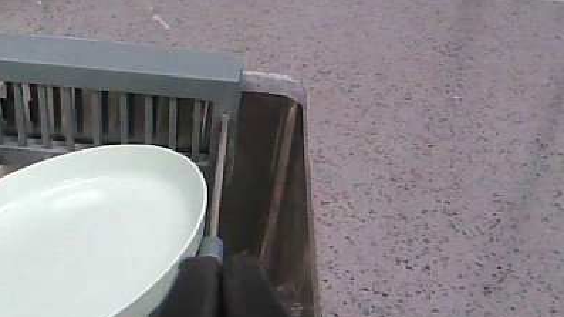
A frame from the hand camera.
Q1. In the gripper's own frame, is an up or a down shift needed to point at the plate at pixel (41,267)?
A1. down

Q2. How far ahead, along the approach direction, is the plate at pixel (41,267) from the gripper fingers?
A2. 0.228 m

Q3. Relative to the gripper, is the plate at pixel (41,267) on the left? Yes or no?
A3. yes

